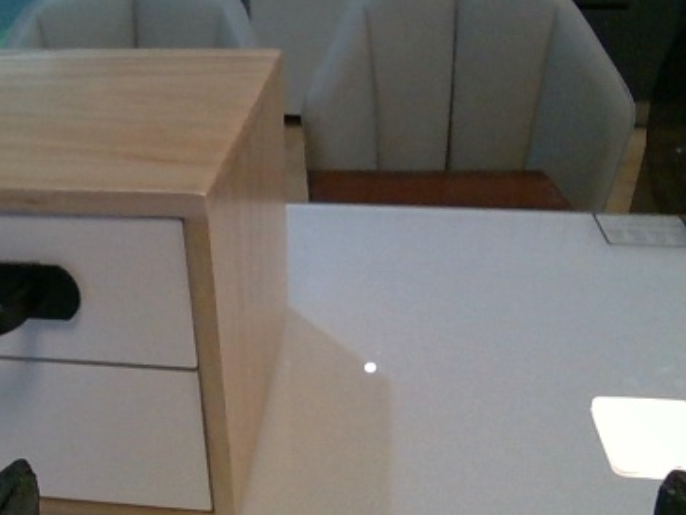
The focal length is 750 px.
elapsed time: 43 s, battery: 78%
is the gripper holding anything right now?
it doesn't look like it's holding anything between its dark tips.
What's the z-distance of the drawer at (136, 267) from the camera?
33.5 cm
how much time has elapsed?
43 seconds have elapsed.
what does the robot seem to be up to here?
maybe opening or closing a drawer
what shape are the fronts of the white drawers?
roughly rectangular
